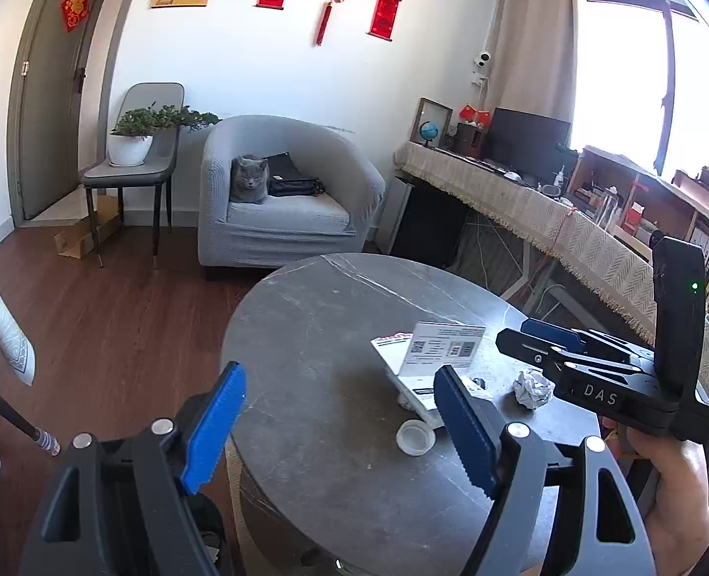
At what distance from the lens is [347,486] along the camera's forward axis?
176 millimetres

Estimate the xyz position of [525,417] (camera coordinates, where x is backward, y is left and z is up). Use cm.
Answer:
(-26.8, -18.9, -14.1)

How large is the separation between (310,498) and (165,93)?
5.435 feet

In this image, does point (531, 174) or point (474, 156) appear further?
point (474, 156)

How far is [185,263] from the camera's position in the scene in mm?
1224

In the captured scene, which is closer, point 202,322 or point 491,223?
point 202,322

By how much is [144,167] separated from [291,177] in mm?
663

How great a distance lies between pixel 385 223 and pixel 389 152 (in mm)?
444

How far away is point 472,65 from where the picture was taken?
1451 millimetres

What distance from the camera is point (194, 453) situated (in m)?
0.064

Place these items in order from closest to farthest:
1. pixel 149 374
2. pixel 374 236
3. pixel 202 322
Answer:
pixel 149 374
pixel 202 322
pixel 374 236

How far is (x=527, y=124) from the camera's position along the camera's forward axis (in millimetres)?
1276

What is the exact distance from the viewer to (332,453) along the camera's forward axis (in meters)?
0.197

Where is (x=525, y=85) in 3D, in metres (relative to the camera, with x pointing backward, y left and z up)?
(-1.242, -1.022, 1.174)

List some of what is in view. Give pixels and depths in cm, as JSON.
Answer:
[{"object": "crumpled paper ball", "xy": [531, 388], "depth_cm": 26.7}, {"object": "carton", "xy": [438, 356], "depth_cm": 23.7}]

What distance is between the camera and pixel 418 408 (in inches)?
8.55

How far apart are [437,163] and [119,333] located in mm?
1588

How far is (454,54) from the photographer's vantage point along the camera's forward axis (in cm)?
138.5
